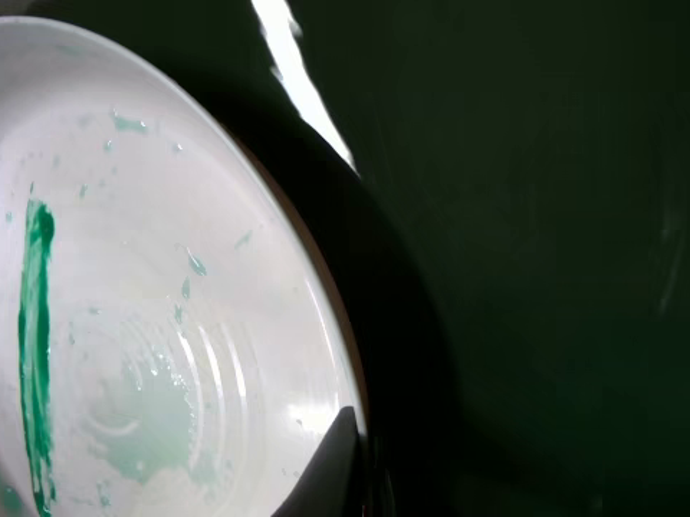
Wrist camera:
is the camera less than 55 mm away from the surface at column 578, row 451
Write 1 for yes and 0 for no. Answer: 0
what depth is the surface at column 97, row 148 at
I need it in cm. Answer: 12.1
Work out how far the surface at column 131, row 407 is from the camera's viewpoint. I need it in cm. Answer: 13.5
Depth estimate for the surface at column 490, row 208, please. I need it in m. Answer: 0.087
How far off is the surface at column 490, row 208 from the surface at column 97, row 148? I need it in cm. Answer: 9.8
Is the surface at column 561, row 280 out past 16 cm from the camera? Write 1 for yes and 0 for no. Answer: 0
